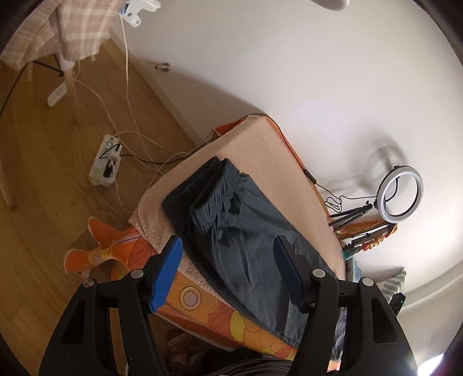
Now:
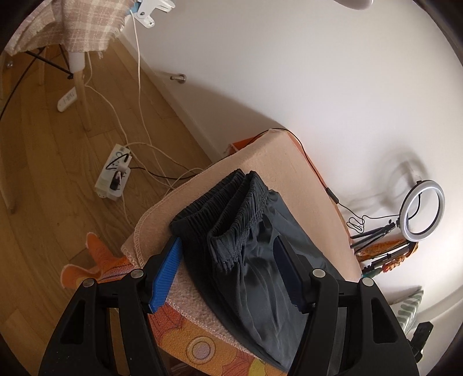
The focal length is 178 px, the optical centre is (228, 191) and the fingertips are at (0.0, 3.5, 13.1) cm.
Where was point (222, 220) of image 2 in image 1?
[200, 197]
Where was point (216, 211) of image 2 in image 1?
[196, 191]
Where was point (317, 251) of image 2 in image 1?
[289, 225]
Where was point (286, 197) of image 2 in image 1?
[259, 179]
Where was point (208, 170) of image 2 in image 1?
[191, 157]
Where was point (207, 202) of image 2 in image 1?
[188, 185]
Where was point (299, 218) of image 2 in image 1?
[272, 197]
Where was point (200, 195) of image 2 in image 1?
[184, 179]
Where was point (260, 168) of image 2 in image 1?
[236, 153]
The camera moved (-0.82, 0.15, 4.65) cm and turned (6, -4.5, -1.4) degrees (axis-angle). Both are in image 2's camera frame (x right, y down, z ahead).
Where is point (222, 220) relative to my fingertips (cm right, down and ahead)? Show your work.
Same point in image 1: (200, 197)
Lens distortion: small
Corrected for the turn = (200, 197) rotated by (-6, 4.5, 1.4) degrees = (214, 215)
Parallax in x = 214 − 222 = -8 px, too small to triangulate
Depth by eye ≈ 12.9 cm
Right of the camera = (x − centre x) × depth ÷ focal length = (222 − 228) × 12.9 ÷ 178 = -0.4 cm
Down from the camera = (y − centre y) × depth ÷ focal length = (220 − 191) × 12.9 ÷ 178 = 2.1 cm
Offset = (right, down, depth) − fingertips = (-0.4, 2.1, 12.9) − (0.0, 3.5, 13.1) = (-0.4, -1.4, -0.2) cm
Between the fingers? maybe
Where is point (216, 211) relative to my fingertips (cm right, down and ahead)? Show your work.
Same point in image 1: (196, 191)
Lens distortion: small
Corrected for the turn = (196, 191) rotated by (-6, 4.5, 1.4) degrees = (210, 209)
Parallax in x = 210 − 216 = -6 px, too small to triangulate
Depth by eye ≈ 13.8 cm
Right of the camera = (x − centre x) × depth ÷ focal length = (216 − 228) × 13.8 ÷ 178 = -0.9 cm
Down from the camera = (y − centre y) × depth ÷ focal length = (211 − 191) × 13.8 ÷ 178 = 1.6 cm
Offset = (right, down, depth) − fingertips = (-0.9, 1.6, 13.8) − (0.0, 3.5, 13.1) = (-0.9, -1.9, 0.7) cm
Between the fingers? maybe
